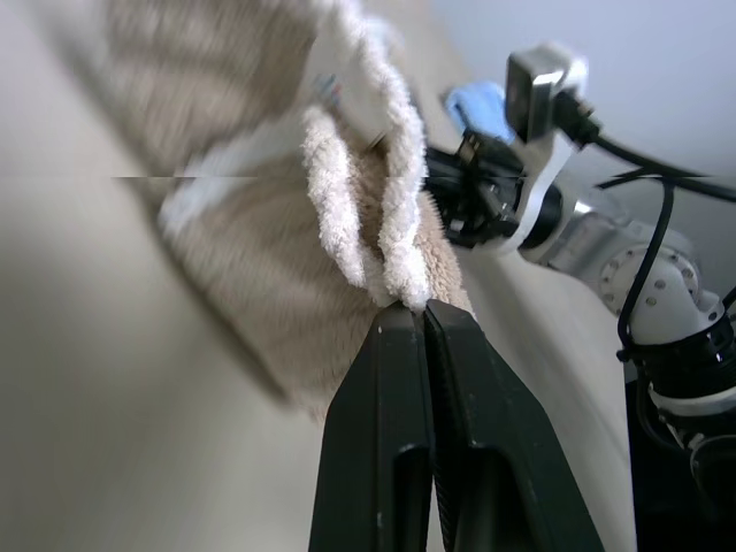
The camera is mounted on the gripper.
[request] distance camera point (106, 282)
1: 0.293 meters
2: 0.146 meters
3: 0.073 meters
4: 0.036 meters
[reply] 2
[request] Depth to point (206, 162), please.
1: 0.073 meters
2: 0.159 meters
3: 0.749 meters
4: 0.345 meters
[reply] 2
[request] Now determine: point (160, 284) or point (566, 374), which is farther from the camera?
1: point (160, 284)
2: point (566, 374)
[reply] 2
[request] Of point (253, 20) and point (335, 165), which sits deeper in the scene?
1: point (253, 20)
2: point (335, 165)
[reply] 1
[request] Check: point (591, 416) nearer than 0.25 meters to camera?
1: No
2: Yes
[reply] 1
